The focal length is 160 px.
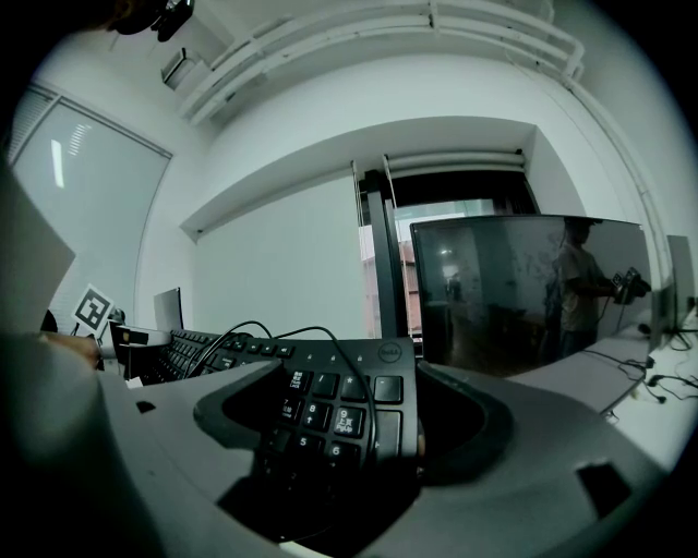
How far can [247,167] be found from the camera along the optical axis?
2.178 ft

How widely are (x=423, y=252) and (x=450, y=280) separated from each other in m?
0.042

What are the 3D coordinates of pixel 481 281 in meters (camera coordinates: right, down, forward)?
(0.141, 0.000, 0.147)

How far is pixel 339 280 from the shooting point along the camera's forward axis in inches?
24.00

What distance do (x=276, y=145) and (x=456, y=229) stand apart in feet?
2.904

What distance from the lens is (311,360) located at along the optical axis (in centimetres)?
10.8

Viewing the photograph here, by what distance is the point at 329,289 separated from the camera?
617 mm

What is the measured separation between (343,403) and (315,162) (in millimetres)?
829

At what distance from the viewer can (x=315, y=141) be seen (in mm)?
542

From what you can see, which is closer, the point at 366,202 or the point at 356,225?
the point at 356,225

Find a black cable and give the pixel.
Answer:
(362, 376)

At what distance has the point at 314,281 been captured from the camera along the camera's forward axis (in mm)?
637

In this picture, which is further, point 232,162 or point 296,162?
point 232,162

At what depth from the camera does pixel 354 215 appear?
0.619 m

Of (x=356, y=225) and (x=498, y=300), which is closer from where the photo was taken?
(x=498, y=300)

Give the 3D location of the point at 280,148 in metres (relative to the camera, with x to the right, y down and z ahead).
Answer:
(-0.309, -0.610, 0.602)

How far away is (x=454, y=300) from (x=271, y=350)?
0.179 metres

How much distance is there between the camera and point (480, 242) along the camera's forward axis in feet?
0.487
